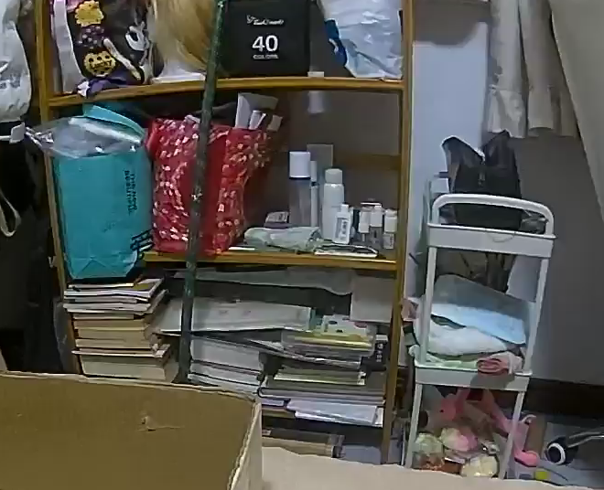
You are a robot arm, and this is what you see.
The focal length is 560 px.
Which one is more in the foreground, the surface at (x=382, y=167) or the surface at (x=97, y=200)?
=> The surface at (x=97, y=200) is closer to the camera.
quick check: the surface at (x=537, y=385) or the surface at (x=70, y=327) closer to cam?
=> The surface at (x=70, y=327) is closer to the camera.
Can you tell how far the surface at (x=347, y=15) is from the camera in millimetres?
=> About 946 mm from the camera.
what depth is the surface at (x=600, y=446) at
Report lengths in millimetres.
=> Looks like 1086 mm.
depth of the surface at (x=553, y=148)
Report lengths in millimetres.
=> It's about 1154 mm away.
What distance is there between the surface at (x=97, y=200) and the surface at (x=553, y=148) in millimetres?
=> ~943 mm
